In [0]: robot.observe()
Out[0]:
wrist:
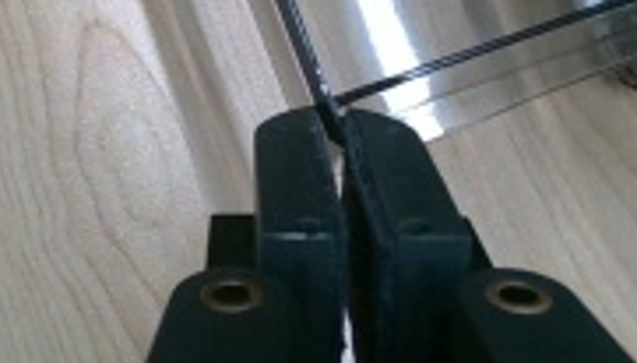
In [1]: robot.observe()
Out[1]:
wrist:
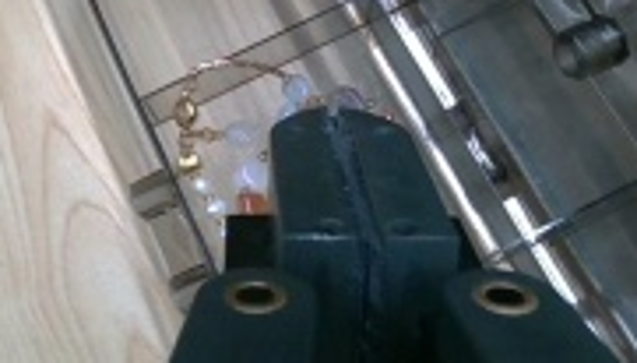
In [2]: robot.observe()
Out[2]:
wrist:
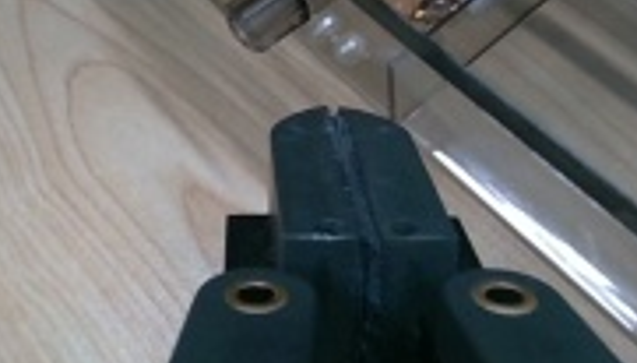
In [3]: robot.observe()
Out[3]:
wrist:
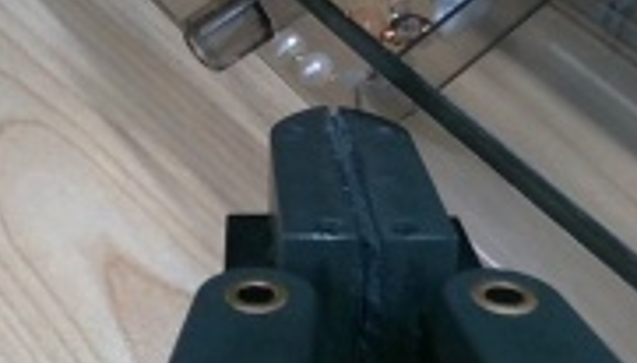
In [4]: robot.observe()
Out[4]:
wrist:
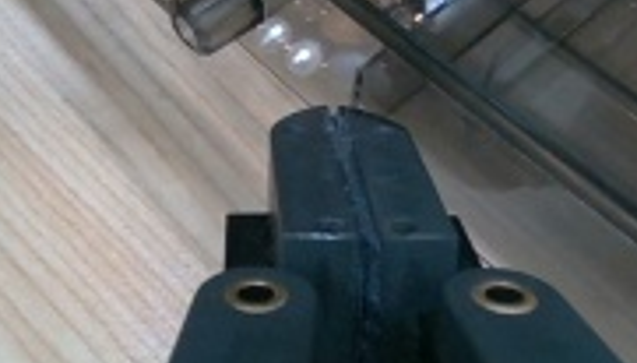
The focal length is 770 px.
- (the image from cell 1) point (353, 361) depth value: 8.3 cm.
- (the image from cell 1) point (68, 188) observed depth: 22.2 cm.
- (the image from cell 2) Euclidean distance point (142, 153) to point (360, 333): 8.7 cm.
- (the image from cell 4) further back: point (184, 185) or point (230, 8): Point (184, 185).
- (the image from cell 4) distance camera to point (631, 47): 16.6 cm.
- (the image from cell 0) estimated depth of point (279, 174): 8.8 cm.
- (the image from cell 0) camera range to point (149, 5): 15.7 cm.
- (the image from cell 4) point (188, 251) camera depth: 14.6 cm.
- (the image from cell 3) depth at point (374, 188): 8.8 cm.
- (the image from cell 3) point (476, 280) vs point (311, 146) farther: Point (311, 146).
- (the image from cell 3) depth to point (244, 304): 7.3 cm.
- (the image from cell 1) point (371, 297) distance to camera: 8.1 cm.
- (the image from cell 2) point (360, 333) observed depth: 8.2 cm.
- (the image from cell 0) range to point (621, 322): 16.6 cm.
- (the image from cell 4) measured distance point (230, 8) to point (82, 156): 6.0 cm.
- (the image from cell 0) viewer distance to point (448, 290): 7.8 cm.
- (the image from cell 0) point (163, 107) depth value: 15.5 cm.
